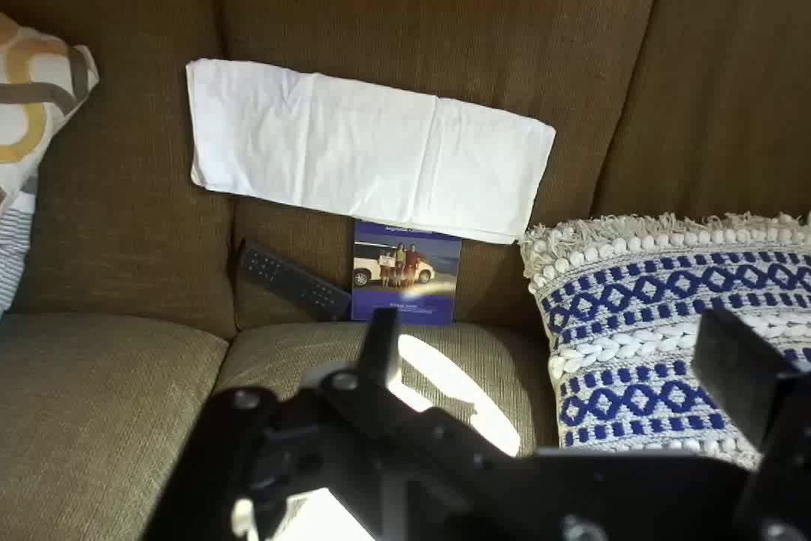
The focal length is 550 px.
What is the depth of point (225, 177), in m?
0.761
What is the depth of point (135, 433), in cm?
69.1
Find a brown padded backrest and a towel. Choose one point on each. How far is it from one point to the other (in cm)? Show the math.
Brown padded backrest: at (529, 57), depth ≈ 70.1 cm
Towel: at (366, 151), depth ≈ 74.1 cm
Gap across the image ≈ 24.1 cm
Depth gap = 74.1 - 70.1 = 4.0 cm
Distance = √(gap across the image² + depth gap²) = √(24.1² + 4.0²) = 24.4 cm
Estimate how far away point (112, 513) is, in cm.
63.6
